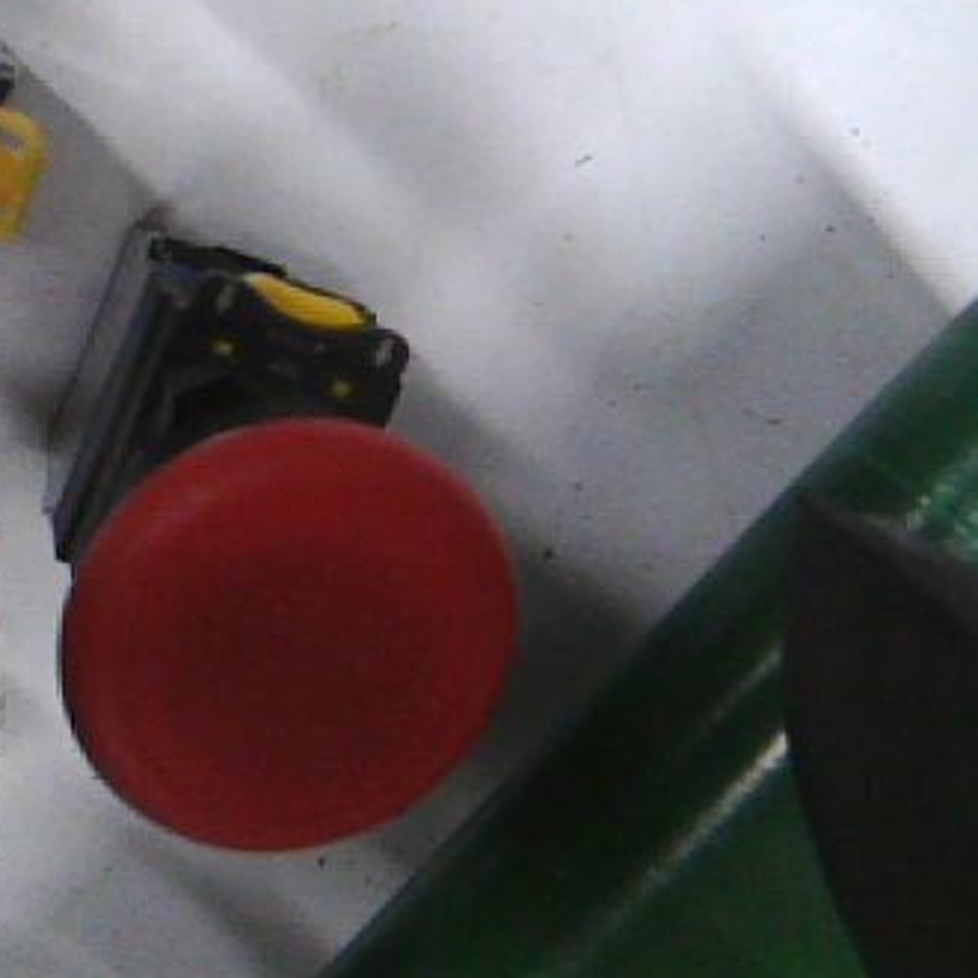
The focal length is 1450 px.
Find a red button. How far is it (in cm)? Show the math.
Pixel: (288, 617)
Edges: (63, 632), (511, 632)
Span in pixels = 511 - 63 = 448 px
True span ~ 3.7 cm
Depth = focal length * true span / span in pixels = 1450 * 3.7 / 448 = 12.0 cm
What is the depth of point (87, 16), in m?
0.18
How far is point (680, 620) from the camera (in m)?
0.15
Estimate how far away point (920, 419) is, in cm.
14.6
